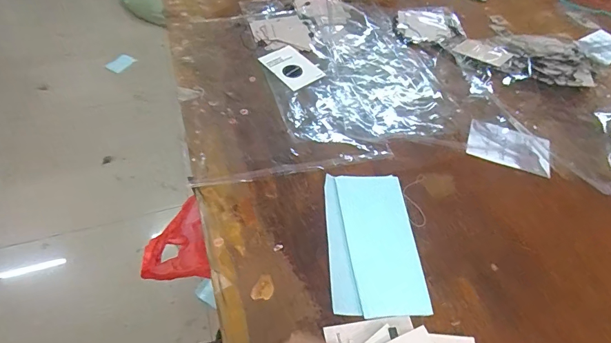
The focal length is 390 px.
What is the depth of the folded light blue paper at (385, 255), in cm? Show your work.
Endpoints: (378, 176), (378, 318)
Physical size ≈ 14.8 cm
Apparent size = 318 − 176 = 142 px
Distance = focal length × physical size ÷ apparent size = 390 × 14.8 ÷ 142 = 40.6 cm
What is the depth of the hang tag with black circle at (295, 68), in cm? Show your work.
Endpoints: (257, 59), (325, 74)
Physical size ≈ 10.4 cm
Apparent size = √((325 − 257)² + (74 − 59)²) = 70 px
Distance = focal length × physical size ÷ apparent size = 390 × 10.4 ÷ 70 = 57.9 cm
